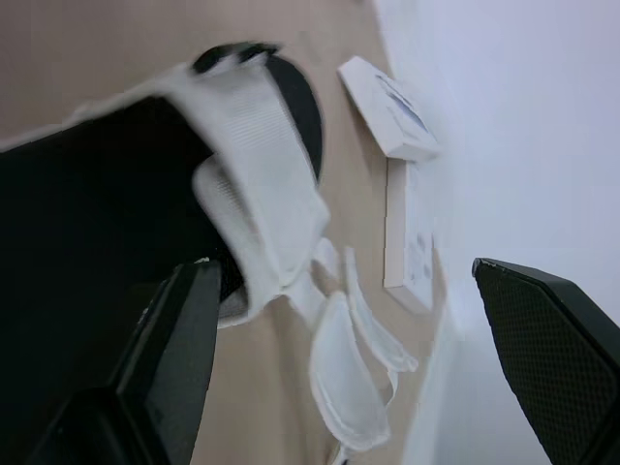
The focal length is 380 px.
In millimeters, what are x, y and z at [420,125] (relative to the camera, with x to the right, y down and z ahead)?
(131, -130, 449)

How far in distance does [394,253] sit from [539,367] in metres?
0.317

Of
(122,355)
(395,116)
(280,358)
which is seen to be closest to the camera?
(122,355)

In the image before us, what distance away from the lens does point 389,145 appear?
35.8 centimetres

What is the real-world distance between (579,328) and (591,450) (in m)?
0.019

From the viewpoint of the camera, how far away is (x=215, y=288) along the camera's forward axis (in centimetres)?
9.6

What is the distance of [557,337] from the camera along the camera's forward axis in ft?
0.221

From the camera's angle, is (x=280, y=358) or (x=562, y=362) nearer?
(x=562, y=362)

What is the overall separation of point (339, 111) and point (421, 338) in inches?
10.88

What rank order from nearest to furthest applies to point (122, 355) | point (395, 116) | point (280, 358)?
point (122, 355), point (280, 358), point (395, 116)

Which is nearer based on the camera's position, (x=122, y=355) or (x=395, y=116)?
(x=122, y=355)

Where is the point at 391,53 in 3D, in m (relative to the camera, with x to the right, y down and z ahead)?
(0.123, -0.275, 0.571)

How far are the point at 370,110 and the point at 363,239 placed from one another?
124 mm

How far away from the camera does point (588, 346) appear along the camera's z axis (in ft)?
0.197

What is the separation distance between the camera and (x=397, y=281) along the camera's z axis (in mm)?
371

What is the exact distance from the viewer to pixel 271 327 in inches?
8.40

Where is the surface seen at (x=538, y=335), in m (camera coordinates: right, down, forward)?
(0.045, 0.020, 0.073)

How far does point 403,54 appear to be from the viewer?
0.564 metres

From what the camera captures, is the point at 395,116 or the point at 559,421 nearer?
the point at 559,421

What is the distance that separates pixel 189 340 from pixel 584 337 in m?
0.069

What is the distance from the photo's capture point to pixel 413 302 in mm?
411

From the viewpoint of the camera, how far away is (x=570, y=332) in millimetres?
64

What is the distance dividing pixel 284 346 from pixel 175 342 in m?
0.160
